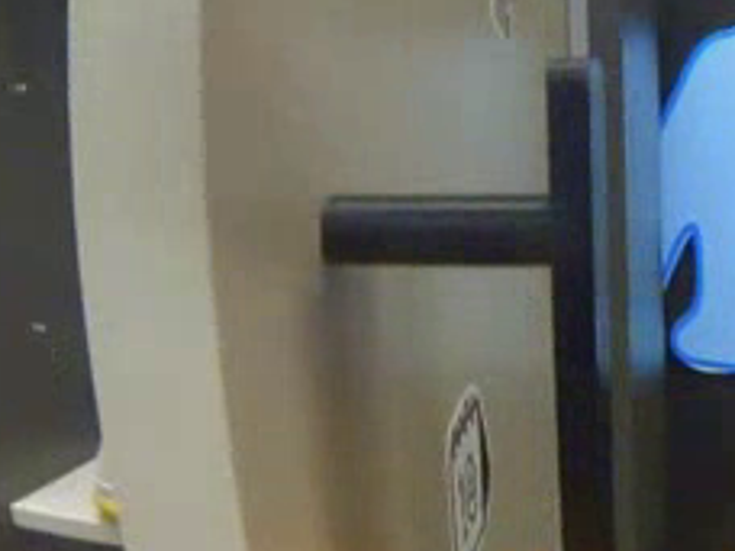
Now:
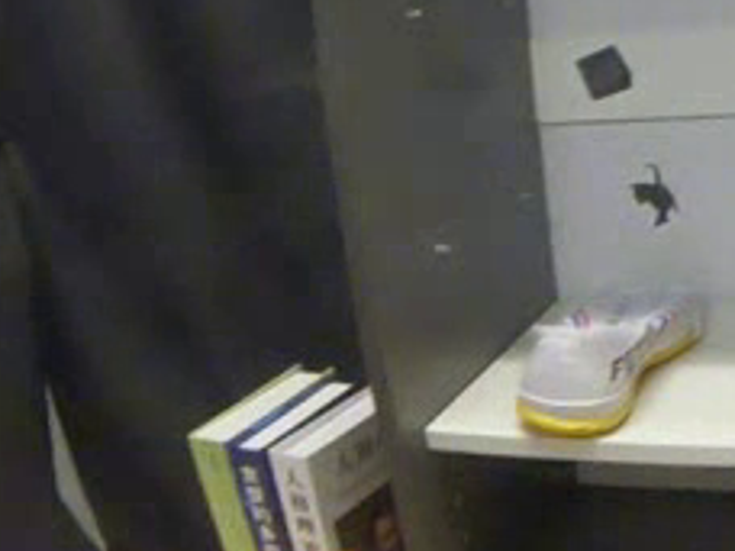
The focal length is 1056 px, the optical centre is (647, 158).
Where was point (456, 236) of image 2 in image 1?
[49, 319]
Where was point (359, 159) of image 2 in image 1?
out of view
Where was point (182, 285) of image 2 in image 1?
out of view
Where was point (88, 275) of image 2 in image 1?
out of view
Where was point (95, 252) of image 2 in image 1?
out of view
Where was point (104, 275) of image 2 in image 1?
out of view
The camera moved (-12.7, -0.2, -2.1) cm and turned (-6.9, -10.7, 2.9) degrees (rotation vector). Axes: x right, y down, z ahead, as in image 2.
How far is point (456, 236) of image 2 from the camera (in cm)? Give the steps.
Match in image 1: (49, 319)
Lens distortion: too large to triangulate
Depth ≈ 66.8 cm
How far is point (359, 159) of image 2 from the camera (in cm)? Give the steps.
Match in image 1: out of view, so can't triangulate
Depth ≈ 55.6 cm
